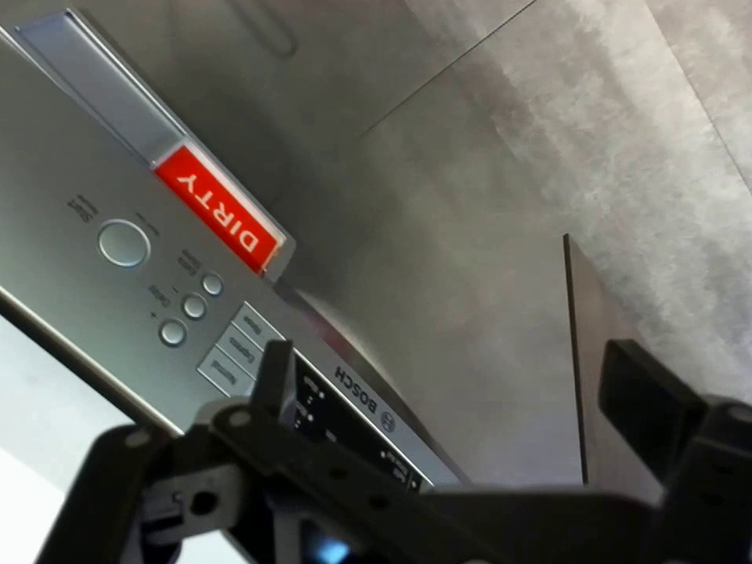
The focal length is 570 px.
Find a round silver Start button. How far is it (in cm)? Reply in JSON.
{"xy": [124, 242], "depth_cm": 25.1}
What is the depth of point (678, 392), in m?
0.127
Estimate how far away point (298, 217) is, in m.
1.006
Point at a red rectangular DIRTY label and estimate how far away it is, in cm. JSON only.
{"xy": [220, 207], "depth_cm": 31.4}
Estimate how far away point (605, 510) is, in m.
0.092
